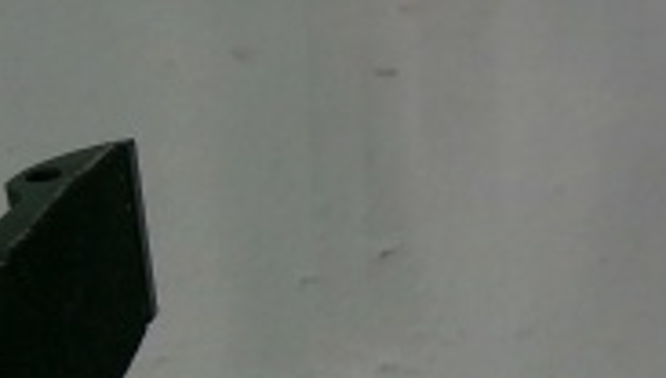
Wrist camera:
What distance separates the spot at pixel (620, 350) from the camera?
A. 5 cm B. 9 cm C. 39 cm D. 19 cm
D. 19 cm
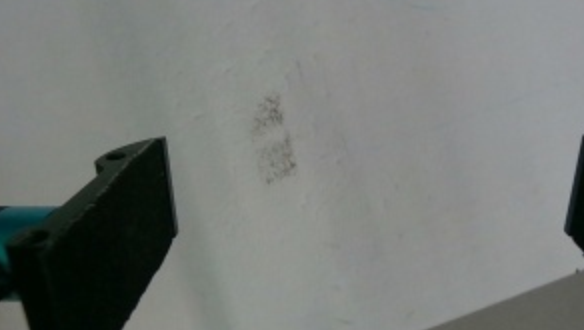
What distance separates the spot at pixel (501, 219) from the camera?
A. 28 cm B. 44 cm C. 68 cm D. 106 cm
A. 28 cm
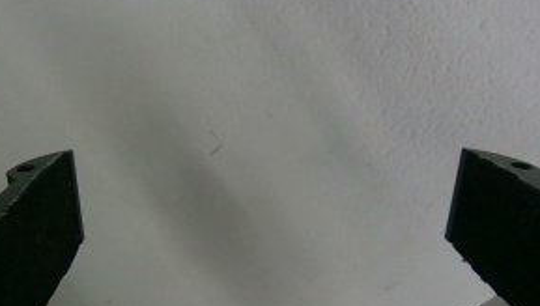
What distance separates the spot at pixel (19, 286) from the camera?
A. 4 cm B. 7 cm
B. 7 cm
